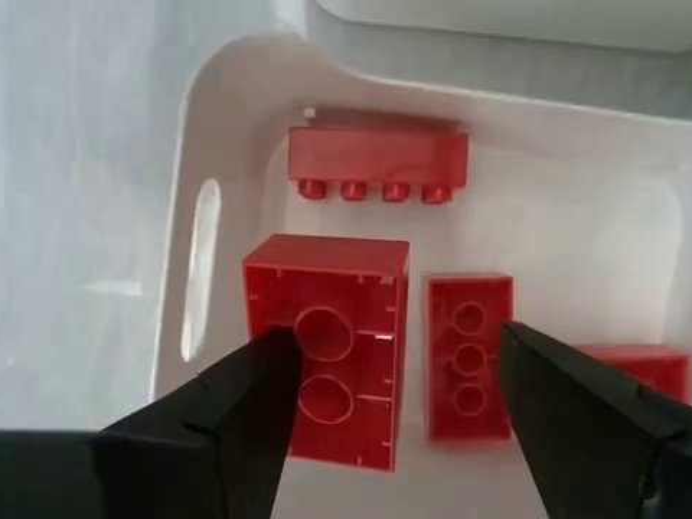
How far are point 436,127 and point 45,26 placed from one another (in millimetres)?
181

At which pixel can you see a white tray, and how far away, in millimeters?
[570,203], 204 millimeters

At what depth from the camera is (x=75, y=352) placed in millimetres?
216

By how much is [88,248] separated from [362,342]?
0.168 metres

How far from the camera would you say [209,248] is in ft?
0.670

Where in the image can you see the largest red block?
[326,339]

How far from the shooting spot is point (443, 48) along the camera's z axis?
0.668ft

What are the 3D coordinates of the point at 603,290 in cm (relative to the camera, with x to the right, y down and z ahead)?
(11.3, 1.4, 20.4)

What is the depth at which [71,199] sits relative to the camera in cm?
21.2

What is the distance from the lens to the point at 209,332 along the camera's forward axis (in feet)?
0.678

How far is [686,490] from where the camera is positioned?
5.2cm

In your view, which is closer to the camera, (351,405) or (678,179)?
(351,405)

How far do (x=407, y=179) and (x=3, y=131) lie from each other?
186 mm

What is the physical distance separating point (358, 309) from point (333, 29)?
0.505 feet

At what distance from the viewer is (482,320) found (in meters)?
0.183

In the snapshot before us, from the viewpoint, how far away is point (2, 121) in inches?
8.30

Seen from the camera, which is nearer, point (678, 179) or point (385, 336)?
point (385, 336)

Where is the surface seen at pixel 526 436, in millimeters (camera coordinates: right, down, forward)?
(35, 34, 90)
